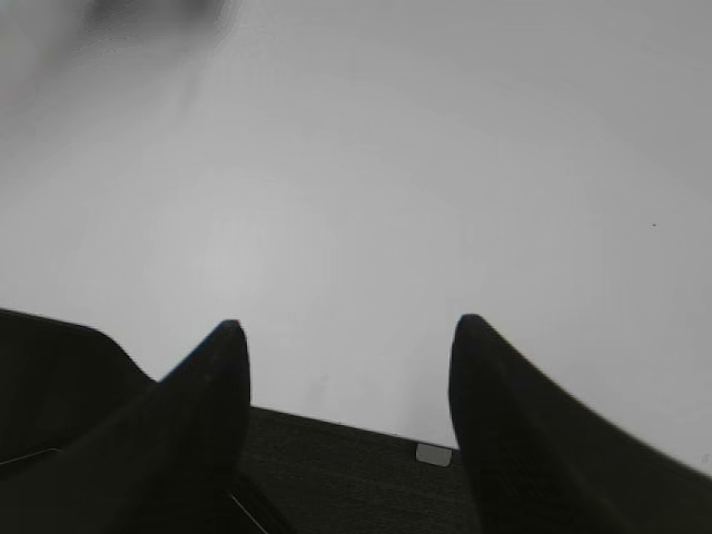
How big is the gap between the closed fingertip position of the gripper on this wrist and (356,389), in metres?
0.19

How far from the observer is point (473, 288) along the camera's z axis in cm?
33.0

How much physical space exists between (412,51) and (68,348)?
29.2 centimetres

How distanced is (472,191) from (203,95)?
0.19 m

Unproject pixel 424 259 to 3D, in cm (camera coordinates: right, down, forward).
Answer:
(4.1, 0.8, 33.5)

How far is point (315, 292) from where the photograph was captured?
32.5 centimetres

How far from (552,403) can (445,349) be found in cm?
23.6

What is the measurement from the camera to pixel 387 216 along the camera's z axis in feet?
1.13

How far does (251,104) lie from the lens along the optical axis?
37.0 cm

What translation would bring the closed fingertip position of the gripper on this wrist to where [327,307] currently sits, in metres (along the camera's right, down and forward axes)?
(-0.017, 0.011, 0.201)

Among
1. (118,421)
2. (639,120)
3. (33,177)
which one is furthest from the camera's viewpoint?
(639,120)

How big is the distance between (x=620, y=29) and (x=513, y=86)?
100 millimetres

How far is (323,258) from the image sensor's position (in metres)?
0.33

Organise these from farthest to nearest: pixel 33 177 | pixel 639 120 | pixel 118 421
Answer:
pixel 639 120 > pixel 33 177 > pixel 118 421

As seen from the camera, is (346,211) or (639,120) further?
(639,120)

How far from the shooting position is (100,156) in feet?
1.15

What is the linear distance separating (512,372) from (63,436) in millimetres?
277

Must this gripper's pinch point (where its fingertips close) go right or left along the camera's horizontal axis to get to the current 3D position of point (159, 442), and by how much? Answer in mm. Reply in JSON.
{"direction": "left", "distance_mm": 26}

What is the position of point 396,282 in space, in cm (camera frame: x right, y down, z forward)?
(2.3, 2.1, 32.9)

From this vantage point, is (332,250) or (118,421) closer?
(118,421)

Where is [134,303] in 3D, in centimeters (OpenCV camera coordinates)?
(-13.0, 3.3, 31.8)

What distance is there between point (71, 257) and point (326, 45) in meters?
0.22

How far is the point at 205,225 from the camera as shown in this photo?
337 mm

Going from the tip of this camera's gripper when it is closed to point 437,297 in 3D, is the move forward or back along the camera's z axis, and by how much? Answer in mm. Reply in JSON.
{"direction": "forward", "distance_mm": 206}

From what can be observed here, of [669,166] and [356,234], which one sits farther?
[669,166]

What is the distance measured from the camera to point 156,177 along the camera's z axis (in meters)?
0.35

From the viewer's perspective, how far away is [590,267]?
338mm
